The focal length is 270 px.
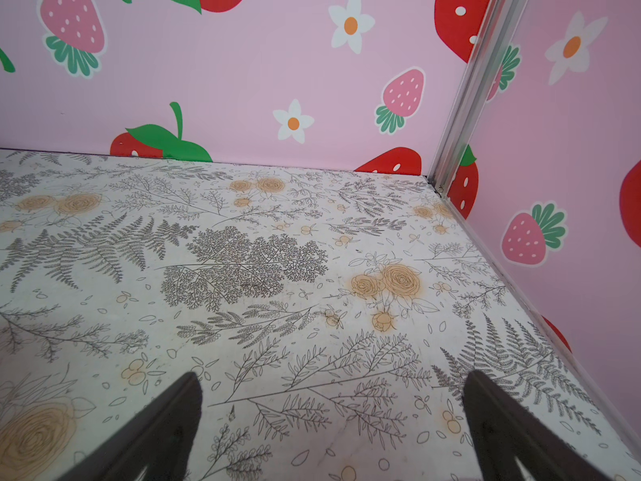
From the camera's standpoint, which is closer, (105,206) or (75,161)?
(105,206)

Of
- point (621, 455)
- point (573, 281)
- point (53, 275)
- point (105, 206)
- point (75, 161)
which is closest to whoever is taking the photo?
point (621, 455)

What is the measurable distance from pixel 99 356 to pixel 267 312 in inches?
4.59

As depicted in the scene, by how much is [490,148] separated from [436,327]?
298mm

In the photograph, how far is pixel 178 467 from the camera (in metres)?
0.085

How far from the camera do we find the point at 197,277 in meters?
0.255

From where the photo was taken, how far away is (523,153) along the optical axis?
1.096 ft

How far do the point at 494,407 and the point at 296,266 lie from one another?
0.215 m

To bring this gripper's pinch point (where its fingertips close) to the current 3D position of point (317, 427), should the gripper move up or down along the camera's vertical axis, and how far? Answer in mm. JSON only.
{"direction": "down", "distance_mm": 64}

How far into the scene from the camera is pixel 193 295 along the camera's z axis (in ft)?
0.789

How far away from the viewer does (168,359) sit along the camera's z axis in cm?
19.9

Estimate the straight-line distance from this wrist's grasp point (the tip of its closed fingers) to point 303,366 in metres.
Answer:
0.115

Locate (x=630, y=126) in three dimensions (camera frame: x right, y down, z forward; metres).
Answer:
(0.276, -0.095, 0.223)

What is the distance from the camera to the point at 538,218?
31.3 cm

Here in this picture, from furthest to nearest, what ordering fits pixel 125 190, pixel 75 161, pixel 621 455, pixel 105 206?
1. pixel 75 161
2. pixel 125 190
3. pixel 105 206
4. pixel 621 455

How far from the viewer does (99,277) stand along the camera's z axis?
0.803ft

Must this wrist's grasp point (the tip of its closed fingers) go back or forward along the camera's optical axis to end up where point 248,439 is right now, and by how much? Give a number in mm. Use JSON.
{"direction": "forward", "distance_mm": 73}

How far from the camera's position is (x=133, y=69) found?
37.3 centimetres

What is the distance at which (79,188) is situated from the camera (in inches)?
13.21

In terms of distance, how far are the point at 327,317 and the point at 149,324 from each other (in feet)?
0.460

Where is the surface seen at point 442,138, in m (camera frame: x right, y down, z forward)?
(0.218, -0.171, 0.464)

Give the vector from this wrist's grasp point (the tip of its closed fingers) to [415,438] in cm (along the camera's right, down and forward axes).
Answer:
(5.9, 7.2, 8.0)

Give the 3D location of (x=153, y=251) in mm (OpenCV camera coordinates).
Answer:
(-163, 9, 274)

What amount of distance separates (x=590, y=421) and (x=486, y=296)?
11.1cm

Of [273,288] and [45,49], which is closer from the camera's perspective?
[273,288]

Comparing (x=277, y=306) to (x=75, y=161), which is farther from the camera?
(x=75, y=161)

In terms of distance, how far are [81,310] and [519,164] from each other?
487 mm
